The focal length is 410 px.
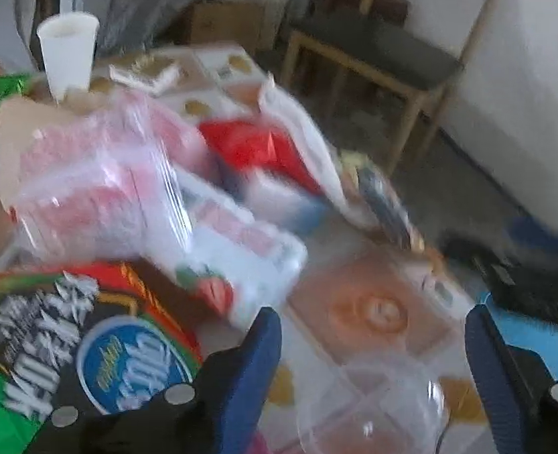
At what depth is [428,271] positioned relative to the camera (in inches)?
12.93

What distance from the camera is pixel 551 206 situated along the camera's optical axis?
1127 mm

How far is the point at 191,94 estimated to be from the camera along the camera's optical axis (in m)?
0.47

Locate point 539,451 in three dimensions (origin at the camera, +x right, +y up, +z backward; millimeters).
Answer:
(45, -43, -57)

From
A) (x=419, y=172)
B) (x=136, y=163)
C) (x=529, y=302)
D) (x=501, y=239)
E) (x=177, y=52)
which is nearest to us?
(x=529, y=302)

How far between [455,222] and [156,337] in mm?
1106

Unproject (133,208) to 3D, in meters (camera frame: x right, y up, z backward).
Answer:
(-0.075, 0.009, -0.201)

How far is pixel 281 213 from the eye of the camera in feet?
0.97

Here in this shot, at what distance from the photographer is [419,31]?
1482mm

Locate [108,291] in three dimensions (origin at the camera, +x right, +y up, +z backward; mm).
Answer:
(-88, -32, -195)

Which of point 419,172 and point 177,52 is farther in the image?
point 419,172

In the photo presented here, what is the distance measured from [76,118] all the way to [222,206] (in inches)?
4.96

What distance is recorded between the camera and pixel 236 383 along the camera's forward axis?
0.08 m

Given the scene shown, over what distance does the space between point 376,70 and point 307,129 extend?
635 mm

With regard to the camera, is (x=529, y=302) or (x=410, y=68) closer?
(x=529, y=302)

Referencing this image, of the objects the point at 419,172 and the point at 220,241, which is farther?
the point at 419,172

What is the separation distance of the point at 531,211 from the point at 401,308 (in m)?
1.19

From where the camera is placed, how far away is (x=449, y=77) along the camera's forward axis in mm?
894

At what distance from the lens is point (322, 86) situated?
151.1cm

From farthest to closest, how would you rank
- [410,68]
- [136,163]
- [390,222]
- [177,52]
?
[410,68], [177,52], [390,222], [136,163]

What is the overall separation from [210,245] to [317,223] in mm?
117

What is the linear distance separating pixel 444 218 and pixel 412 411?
3.294 feet

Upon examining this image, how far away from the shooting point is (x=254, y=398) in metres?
0.09
